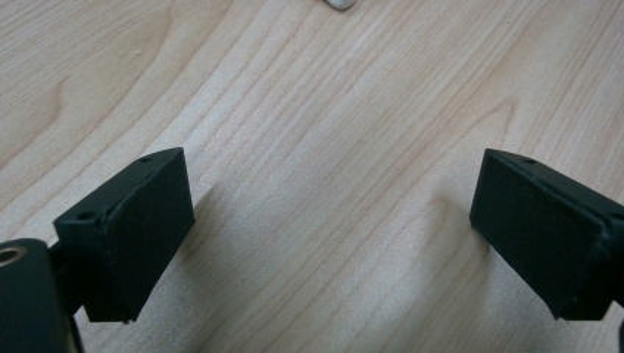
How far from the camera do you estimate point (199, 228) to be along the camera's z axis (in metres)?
0.102

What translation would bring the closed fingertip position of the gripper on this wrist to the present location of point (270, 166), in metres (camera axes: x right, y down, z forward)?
(-0.019, 0.001, 0.003)

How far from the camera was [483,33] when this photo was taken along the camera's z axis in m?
0.137

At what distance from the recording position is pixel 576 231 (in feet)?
0.193

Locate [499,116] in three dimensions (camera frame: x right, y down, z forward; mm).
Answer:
(71, -23, 121)

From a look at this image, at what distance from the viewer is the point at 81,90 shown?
121mm

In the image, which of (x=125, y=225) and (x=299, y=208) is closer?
(x=125, y=225)

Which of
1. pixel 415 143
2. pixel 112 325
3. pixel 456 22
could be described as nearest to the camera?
pixel 112 325

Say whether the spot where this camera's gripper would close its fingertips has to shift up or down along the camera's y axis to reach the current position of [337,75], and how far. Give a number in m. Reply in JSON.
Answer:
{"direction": "up", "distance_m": 0.035}

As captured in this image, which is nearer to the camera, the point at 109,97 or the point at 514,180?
the point at 514,180

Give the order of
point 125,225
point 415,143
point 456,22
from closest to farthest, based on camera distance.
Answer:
point 125,225, point 415,143, point 456,22

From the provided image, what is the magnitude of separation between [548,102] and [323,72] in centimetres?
8.9

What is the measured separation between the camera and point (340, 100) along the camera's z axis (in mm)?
122

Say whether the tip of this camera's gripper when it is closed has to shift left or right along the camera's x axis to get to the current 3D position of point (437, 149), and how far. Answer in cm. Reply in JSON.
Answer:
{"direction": "right", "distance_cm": 4.1}

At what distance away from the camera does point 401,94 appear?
12.4 centimetres

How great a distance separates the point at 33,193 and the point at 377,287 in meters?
0.116

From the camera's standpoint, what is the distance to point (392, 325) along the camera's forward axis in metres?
0.092

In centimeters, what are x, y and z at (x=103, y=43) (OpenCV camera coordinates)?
(-8.6, -5.5, 13.0)

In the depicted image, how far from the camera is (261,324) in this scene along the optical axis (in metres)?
0.092

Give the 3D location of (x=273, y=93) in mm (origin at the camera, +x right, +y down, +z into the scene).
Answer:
(-15, -32, 122)

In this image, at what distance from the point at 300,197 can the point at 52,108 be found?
0.325 feet

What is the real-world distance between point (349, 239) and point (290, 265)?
2.0 centimetres

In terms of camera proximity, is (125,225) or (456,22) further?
(456,22)

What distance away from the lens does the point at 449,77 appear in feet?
0.418

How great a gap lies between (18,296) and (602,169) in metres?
0.163

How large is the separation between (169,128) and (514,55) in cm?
14.1

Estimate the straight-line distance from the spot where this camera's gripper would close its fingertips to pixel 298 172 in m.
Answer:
0.010
